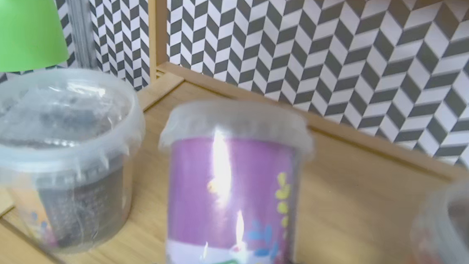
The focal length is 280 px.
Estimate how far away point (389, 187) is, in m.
0.205
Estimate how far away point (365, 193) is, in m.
0.198
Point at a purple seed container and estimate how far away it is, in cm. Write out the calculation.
Position in the image: (233, 204)
Edges: (168, 198), (296, 215)
Size in pixels = √((296 - 168)² + (215 - 198)²) = 129 px
Physical size ≈ 4.7 cm
Distance from the camera = focal length · physical size / size in pixels = 280 · 4.7 / 129 = 10.2 cm
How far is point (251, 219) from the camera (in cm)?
9.3
